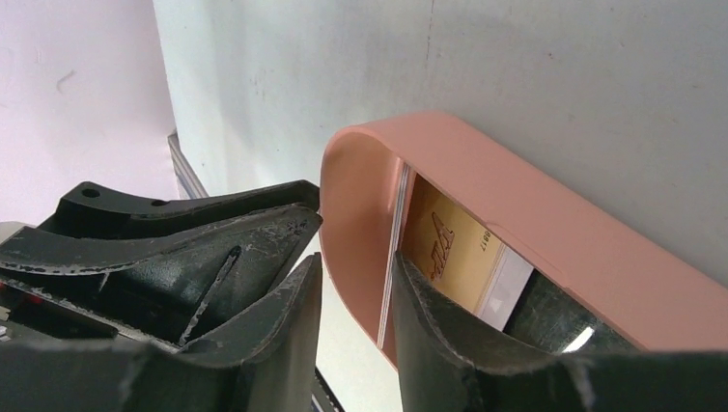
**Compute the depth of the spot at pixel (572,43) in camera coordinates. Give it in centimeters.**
12.1cm

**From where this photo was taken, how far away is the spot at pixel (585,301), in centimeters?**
9.4cm

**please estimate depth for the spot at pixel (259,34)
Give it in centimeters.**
28.9cm

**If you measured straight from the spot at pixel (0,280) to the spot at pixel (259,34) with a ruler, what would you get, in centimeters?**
21.0cm

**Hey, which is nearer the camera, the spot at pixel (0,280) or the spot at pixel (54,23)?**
The spot at pixel (0,280)

